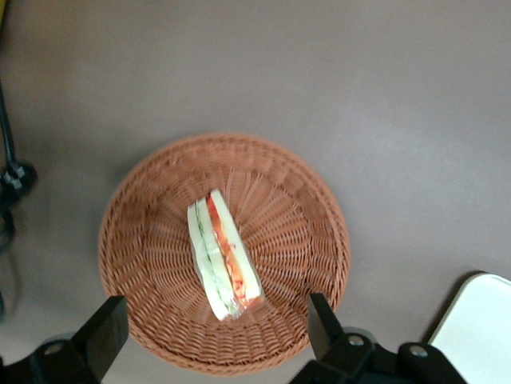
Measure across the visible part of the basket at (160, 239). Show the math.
Real size: about 29.3 cm
Edge pixels: (146, 348), (298, 159)
Size in the image = sqrt((298 - 146)^2 + (348 - 159)^2) = 243 px
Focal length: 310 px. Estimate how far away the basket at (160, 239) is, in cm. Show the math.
Distance from the camera = focal length * real size / size in the image = 310 * 29.3 / 243 = 37.4 cm
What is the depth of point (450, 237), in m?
0.409
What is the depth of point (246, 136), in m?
0.350
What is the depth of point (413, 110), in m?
0.386
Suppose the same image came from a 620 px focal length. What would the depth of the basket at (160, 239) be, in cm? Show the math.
Distance from the camera = focal length * real size / size in the image = 620 * 29.3 / 243 = 74.8 cm
